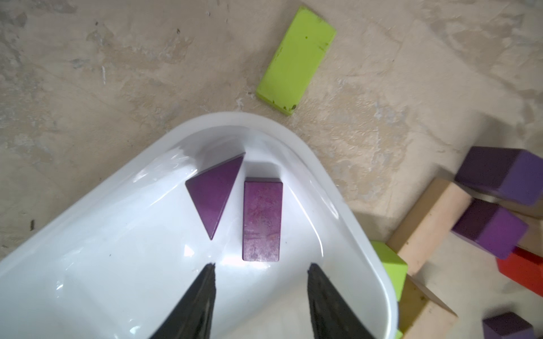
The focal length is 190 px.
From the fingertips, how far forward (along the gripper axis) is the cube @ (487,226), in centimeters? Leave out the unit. 3.9
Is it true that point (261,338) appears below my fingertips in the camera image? yes
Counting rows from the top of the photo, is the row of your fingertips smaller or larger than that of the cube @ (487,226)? larger
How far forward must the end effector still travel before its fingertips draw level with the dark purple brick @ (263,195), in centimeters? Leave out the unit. 5.0
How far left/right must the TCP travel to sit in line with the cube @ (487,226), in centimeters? 15.9 to the right
